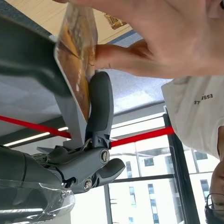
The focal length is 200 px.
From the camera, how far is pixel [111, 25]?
That's 54.8 centimetres.

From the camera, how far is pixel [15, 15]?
That's 135.3 centimetres.

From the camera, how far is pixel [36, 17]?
That's 47.0 centimetres.

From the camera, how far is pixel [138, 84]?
That's 292.3 centimetres.

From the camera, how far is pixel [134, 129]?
That's 424.5 centimetres.

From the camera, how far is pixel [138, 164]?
That's 402.6 centimetres.

